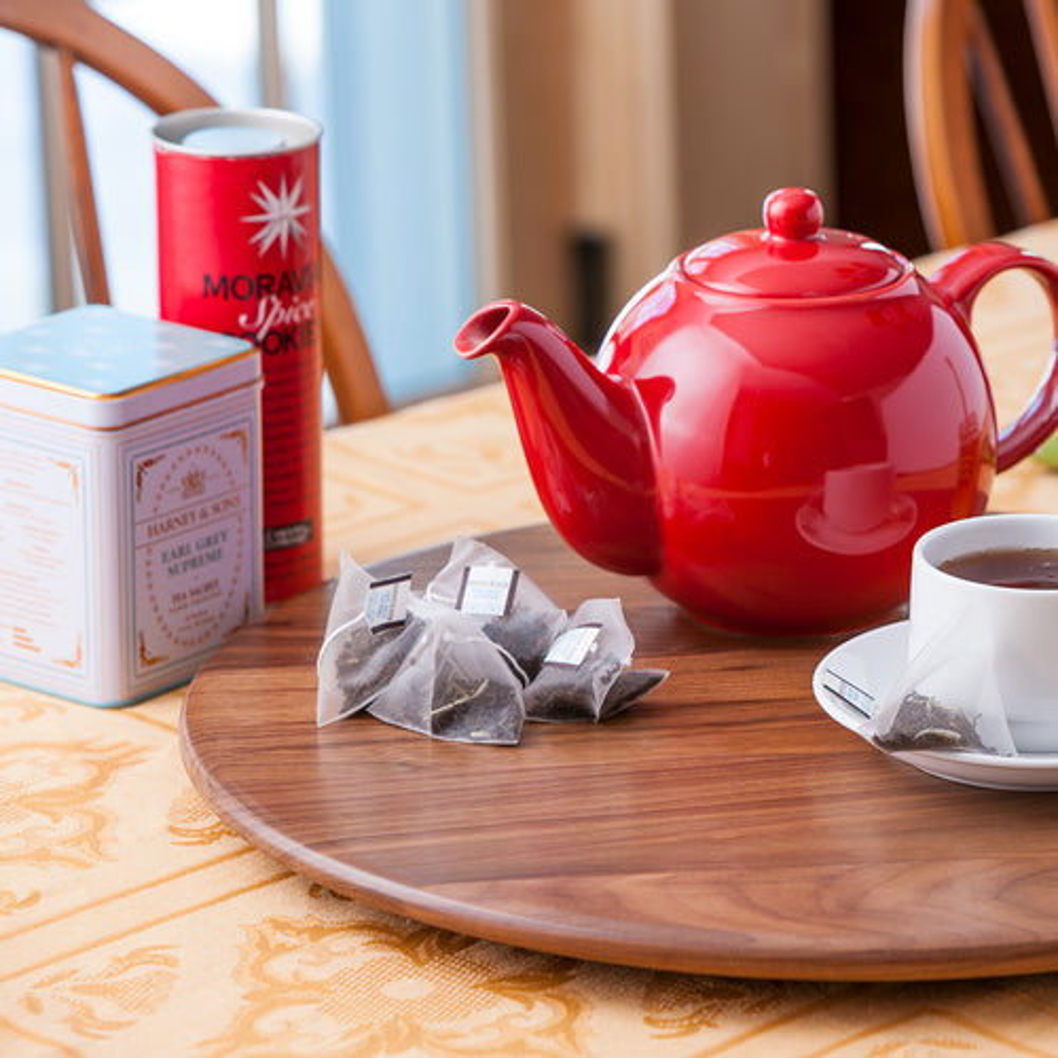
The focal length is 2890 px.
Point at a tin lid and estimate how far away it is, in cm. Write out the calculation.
Location: (233, 132)
Opposite edges: (155, 132), (320, 132)
Span in the image = 320 − 155 = 165 px
Actual span ≈ 7.1 cm
Distance from the camera = focal length × actual span / span in the image = 2890 × 7.1 / 165 = 124.4 cm
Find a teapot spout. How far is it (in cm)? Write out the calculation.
Location: (576, 436)
Opposite edges: (500, 301), (652, 574)
Span in the image = √((652 − 500)² + (574 − 301)²) = 312 px
Actual span ≈ 12.4 cm
Distance from the camera = focal length × actual span / span in the image = 2890 × 12.4 / 312 = 114.9 cm
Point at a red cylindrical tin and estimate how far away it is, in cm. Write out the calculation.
Location: (252, 295)
Opposite edges: (214, 108), (307, 587)
Span in the image = √((307 − 214)² + (587 − 108)²) = 488 px
Actual span ≈ 20.4 cm
Distance from the camera = focal length × actual span / span in the image = 2890 × 20.4 / 488 = 120.8 cm
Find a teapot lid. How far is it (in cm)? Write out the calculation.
Location: (794, 257)
Opposite edges: (686, 254), (908, 261)
Span in the image = √((908 − 686)² + (261 − 254)²) = 222 px
Actual span ≈ 8.8 cm
Distance from the camera = focal length × actual span / span in the image = 2890 × 8.8 / 222 = 114.6 cm
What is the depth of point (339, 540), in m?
1.339
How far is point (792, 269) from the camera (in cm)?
113.9
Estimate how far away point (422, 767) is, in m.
1.058
